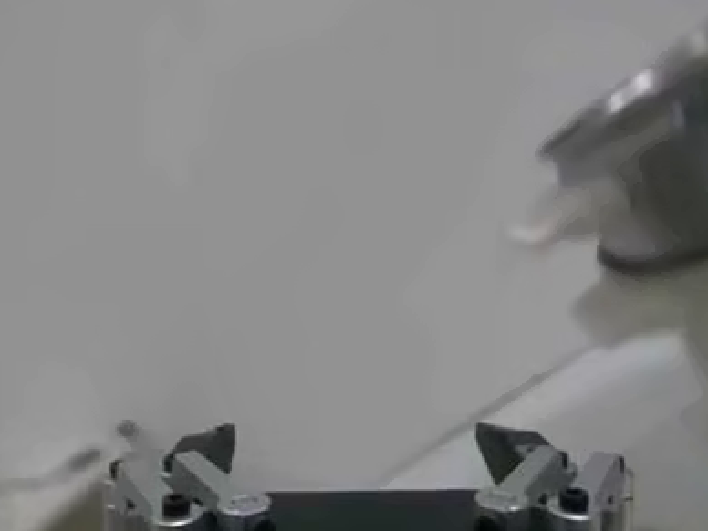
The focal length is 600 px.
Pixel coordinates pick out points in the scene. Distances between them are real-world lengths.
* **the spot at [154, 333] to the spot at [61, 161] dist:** 8.8 inches
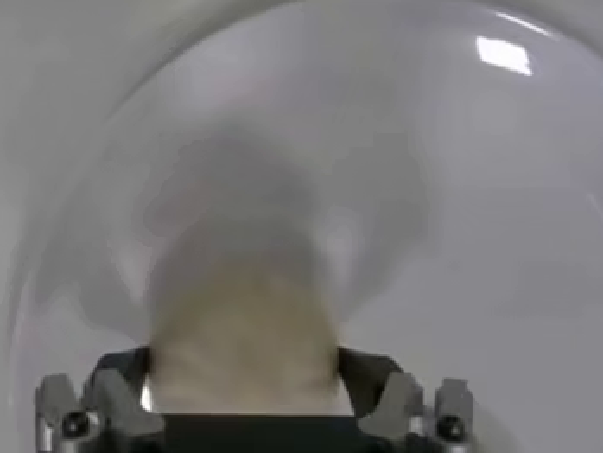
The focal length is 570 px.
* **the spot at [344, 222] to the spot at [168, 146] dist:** 3.2 inches
